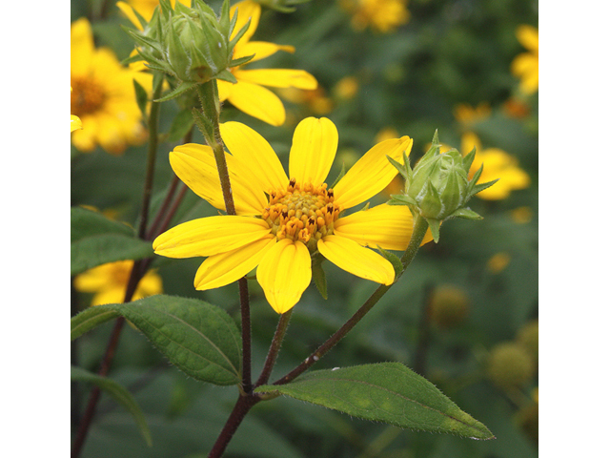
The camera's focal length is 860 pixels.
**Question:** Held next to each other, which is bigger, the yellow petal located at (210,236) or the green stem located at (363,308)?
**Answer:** green stem

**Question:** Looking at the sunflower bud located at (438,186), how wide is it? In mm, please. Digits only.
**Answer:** 26

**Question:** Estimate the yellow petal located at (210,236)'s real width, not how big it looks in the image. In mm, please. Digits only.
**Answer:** 9

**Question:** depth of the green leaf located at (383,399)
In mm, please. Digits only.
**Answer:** 201

